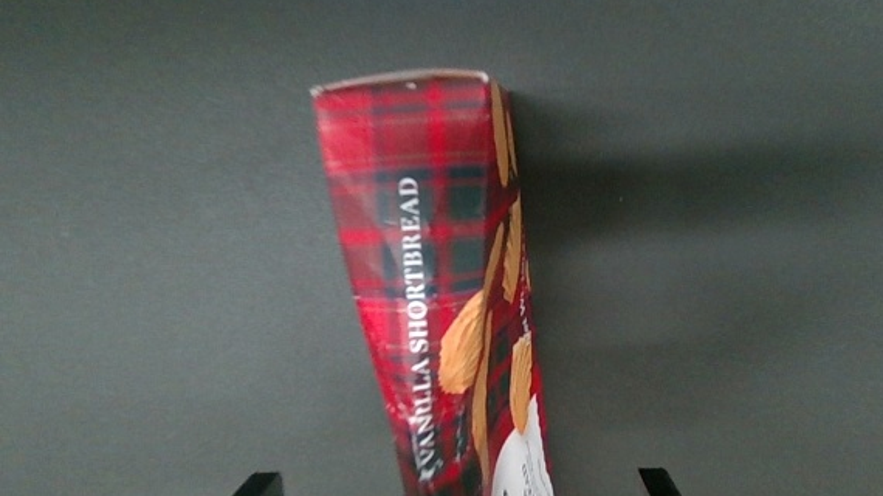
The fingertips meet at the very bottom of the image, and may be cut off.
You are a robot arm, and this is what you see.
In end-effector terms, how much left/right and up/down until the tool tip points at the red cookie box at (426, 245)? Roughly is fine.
Left by 0 centimeters, up by 7 centimeters.

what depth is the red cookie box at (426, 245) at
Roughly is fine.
13 centimeters.

